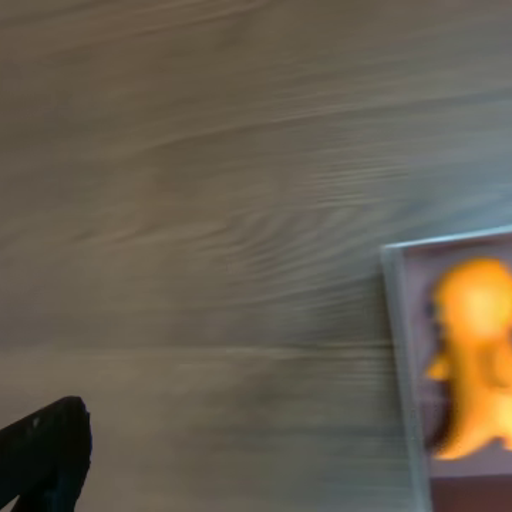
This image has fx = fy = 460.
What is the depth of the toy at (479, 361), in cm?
32.6
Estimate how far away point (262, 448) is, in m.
0.42
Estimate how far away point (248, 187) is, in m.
0.44
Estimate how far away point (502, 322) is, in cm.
32.8
